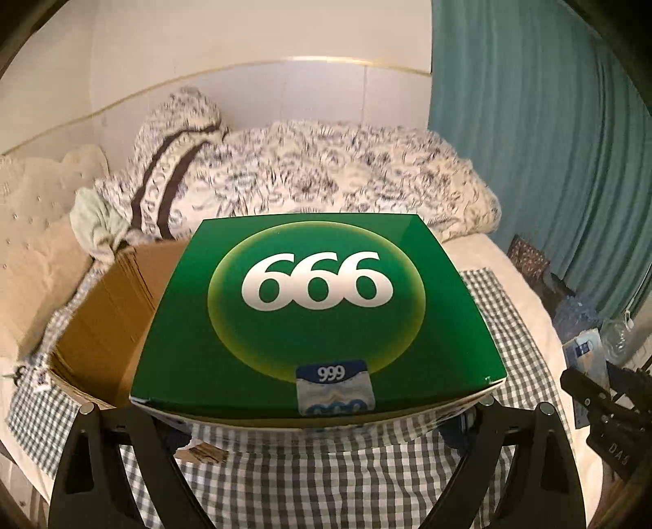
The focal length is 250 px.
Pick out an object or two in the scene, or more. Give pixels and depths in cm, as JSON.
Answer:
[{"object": "green box", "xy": [322, 309], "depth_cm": 7.5}, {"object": "cardboard box", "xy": [110, 326], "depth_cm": 29.5}]

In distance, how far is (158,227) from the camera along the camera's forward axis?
0.51 meters

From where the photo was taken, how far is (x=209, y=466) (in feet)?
0.74

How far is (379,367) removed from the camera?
61 mm

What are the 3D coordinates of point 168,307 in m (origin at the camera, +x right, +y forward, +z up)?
(-0.050, 0.074, -0.010)

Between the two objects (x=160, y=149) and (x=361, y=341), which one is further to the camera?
(x=160, y=149)

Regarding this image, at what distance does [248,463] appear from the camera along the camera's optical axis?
0.24m

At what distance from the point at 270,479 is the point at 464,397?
11.00 inches

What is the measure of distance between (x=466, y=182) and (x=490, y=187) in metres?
0.85

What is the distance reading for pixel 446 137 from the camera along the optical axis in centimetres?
104.5

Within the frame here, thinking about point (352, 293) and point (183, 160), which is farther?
point (183, 160)

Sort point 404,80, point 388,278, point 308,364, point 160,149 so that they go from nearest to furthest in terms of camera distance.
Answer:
point 308,364
point 388,278
point 160,149
point 404,80

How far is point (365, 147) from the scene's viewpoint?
2.286ft

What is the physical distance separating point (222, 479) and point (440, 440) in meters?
0.28

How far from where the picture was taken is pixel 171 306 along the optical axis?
75 mm

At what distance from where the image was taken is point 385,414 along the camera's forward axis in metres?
0.05

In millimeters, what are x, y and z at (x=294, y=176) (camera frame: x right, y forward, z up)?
(-50, 551, 239)

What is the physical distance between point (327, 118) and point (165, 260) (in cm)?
103.2
